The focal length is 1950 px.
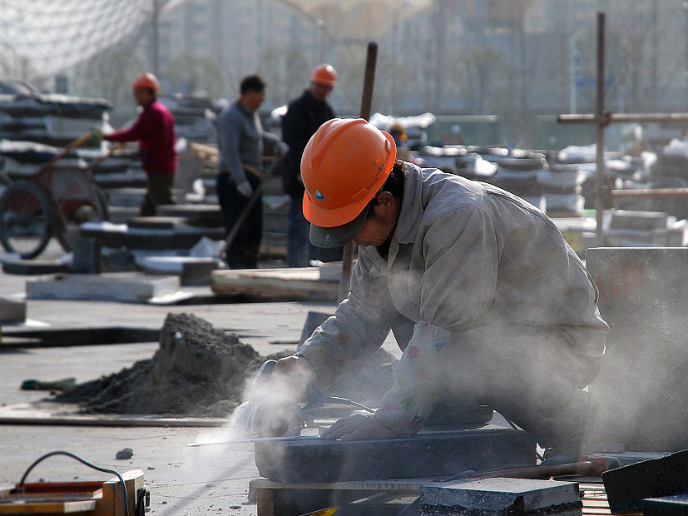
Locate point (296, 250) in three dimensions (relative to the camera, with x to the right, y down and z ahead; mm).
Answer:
(-445, -74, 18336)

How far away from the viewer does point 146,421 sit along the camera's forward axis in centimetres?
894

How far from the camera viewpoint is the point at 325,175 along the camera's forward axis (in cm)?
571

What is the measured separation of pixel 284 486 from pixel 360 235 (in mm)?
825

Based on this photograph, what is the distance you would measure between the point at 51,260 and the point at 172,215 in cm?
268

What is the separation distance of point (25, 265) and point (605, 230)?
22.2 feet

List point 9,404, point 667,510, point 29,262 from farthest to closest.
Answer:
1. point 29,262
2. point 9,404
3. point 667,510

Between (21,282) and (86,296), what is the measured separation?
2862 millimetres

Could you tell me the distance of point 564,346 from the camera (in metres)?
6.11

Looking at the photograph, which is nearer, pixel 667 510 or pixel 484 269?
pixel 667 510

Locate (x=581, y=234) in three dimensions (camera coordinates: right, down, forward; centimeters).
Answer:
(264, -26, 2172)

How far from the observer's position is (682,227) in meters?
22.3

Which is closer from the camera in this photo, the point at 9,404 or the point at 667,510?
the point at 667,510

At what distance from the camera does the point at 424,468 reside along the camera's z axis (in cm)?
574

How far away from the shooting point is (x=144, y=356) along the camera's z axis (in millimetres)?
12707

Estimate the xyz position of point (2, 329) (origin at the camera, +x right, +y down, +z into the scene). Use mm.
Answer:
(-2680, 559, 15375)

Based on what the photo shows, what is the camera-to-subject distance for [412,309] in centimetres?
625

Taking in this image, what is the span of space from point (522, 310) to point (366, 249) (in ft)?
1.89

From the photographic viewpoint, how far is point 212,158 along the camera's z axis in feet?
122

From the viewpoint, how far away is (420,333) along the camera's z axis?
231 inches

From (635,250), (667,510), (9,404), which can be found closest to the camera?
(667,510)

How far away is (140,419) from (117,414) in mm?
505

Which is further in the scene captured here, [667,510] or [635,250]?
[635,250]
